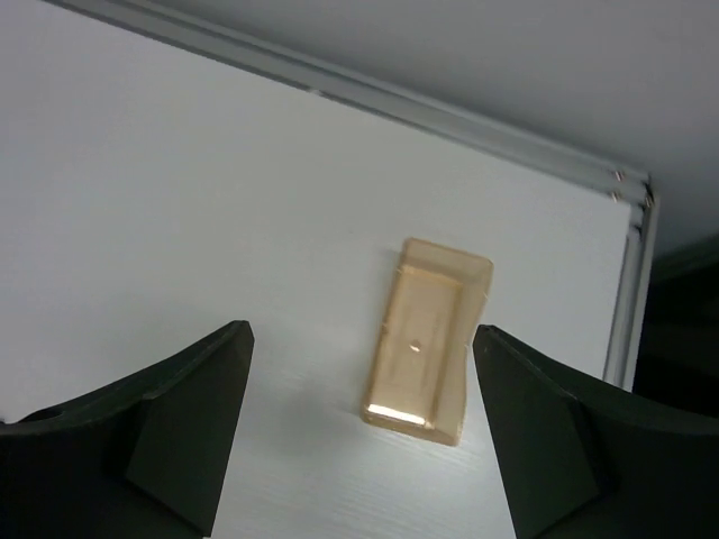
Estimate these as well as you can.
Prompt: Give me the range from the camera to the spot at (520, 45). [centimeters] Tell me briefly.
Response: It's about 41.8 centimetres away.

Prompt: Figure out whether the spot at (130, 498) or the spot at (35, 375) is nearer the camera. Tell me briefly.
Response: Going with the spot at (130, 498).

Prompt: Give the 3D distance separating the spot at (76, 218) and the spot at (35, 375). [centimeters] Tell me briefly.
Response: It's about 15.0 centimetres.

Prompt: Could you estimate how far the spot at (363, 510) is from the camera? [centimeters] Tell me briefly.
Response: Looks like 38.2 centimetres.

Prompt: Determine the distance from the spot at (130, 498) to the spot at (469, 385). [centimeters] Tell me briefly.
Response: It's about 37.6 centimetres.

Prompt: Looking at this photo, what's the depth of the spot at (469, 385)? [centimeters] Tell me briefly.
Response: Roughly 41.9 centimetres from the viewpoint.

